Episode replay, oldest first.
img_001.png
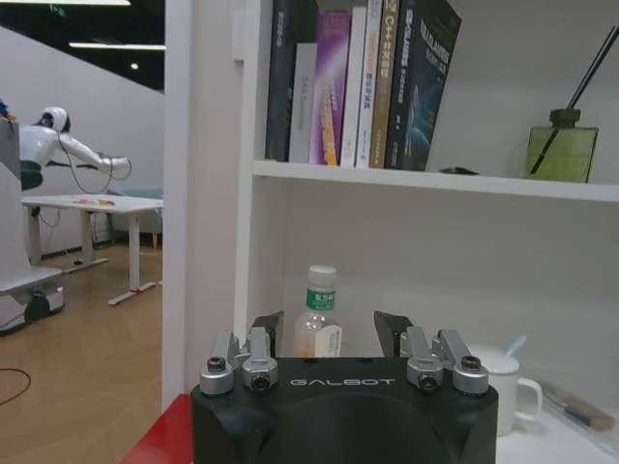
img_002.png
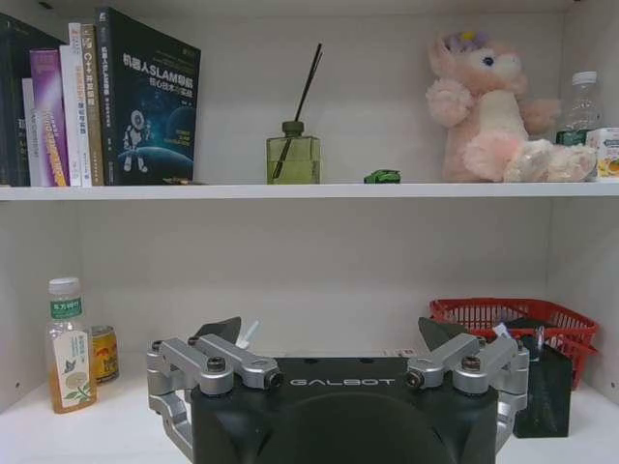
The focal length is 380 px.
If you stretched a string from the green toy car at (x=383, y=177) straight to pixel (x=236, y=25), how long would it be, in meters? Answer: 0.424 metres or so.
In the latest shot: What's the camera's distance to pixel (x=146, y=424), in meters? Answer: 0.557 metres.
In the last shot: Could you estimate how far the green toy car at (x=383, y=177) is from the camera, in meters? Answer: I'd estimate 0.589 metres.
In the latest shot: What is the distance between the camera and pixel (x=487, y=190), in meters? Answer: The depth is 0.518 metres.
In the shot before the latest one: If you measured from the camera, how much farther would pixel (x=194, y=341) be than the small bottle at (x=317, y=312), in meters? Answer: It's 0.288 metres farther away.
